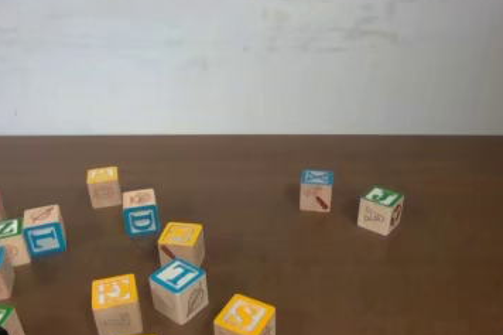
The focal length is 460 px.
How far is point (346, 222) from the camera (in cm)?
45.6
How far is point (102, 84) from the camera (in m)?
0.631
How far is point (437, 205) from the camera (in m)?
0.479
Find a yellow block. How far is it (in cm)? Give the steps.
Pixel: (245, 317)
Edges: (225, 307), (265, 324)
Size in pixels = sqrt((265 - 225)^2 + (324 - 307)^2) = 43 px
Physical size: about 2.9 cm
Depth = focal length * physical size / size in pixels = 460 * 2.9 / 43 = 31.0 cm
